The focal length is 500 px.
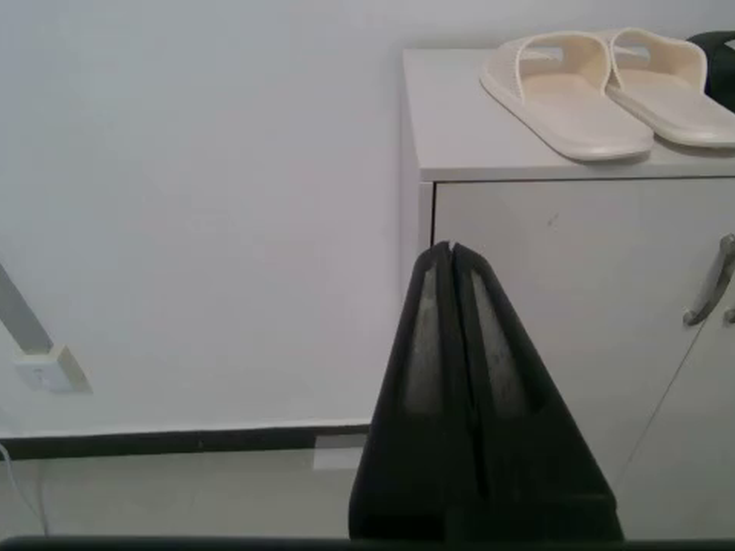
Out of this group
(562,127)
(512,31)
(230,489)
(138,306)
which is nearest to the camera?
(562,127)

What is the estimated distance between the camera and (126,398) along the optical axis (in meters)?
0.799

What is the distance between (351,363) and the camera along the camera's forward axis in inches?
29.86

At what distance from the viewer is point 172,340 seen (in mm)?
722

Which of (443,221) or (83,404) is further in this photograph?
(83,404)

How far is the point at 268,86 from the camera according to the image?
512mm

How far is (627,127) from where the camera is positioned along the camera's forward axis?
0.295 metres

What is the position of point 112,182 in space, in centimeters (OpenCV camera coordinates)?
(-28.3, -10.3, 57.3)

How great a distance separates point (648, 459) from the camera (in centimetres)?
51.0

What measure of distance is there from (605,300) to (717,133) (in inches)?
5.23

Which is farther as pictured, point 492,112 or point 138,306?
point 138,306

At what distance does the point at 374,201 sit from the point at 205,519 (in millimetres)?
589

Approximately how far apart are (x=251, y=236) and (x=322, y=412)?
1.169ft

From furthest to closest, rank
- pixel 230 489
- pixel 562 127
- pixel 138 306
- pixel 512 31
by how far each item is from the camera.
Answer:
pixel 230 489 → pixel 138 306 → pixel 512 31 → pixel 562 127

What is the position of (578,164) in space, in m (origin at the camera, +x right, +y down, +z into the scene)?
(0.124, -0.066, 0.286)

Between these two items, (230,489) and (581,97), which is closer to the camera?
(581,97)

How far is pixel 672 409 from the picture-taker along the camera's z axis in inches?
17.71

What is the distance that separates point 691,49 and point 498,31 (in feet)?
0.624

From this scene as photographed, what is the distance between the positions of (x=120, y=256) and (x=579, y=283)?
0.539m

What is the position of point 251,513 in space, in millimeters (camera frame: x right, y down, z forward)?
(-187, 386, 809)

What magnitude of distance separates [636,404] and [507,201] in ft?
0.904

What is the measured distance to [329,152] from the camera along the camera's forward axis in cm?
55.2

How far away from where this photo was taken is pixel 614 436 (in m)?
0.476
